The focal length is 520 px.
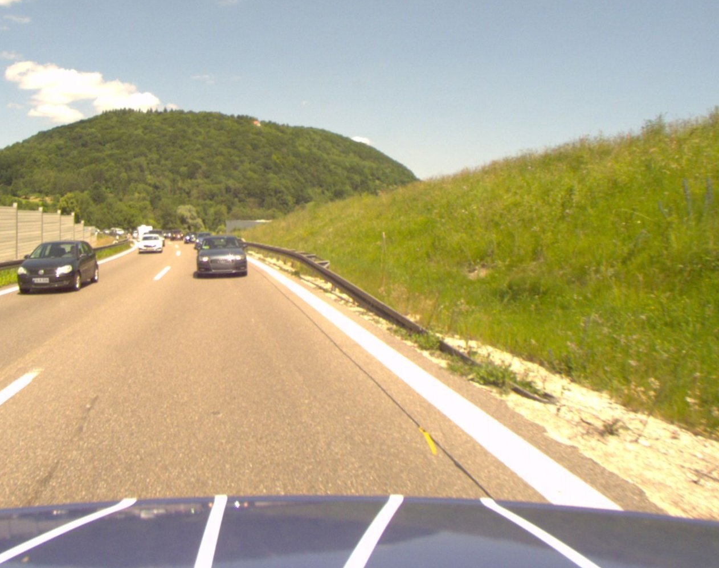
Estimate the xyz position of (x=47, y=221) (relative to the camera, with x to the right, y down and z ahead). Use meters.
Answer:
(-17.45, -3.37, 25.53)

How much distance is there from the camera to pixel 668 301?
8.47m

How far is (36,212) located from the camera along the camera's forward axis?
2360cm

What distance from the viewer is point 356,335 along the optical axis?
8.60m

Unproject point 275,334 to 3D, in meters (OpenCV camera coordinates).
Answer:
(-1.39, 0.79, 8.19)

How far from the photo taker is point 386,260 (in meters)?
17.8

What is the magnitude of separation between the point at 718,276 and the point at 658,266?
47.1 inches

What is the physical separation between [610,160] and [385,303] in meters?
8.83

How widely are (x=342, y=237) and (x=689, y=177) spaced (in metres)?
18.0

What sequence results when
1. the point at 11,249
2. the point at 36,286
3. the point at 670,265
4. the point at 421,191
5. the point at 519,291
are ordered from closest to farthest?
the point at 670,265 < the point at 519,291 < the point at 36,286 < the point at 11,249 < the point at 421,191

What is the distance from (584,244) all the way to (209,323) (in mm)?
7336

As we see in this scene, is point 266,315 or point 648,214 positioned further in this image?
point 648,214

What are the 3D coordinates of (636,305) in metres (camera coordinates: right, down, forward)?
(3.63, 0.24, 8.59)

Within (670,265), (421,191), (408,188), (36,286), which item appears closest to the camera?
(670,265)

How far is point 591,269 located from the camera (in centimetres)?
1049

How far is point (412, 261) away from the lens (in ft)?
55.1

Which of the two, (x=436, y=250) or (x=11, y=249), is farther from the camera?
(x=11, y=249)

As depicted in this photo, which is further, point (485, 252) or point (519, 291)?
point (485, 252)

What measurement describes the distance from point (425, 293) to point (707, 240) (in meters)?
4.48

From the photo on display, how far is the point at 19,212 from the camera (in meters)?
21.3

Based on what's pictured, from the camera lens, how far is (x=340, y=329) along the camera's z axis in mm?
9073

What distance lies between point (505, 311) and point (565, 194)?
571cm

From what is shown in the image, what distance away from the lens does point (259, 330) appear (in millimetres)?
8452
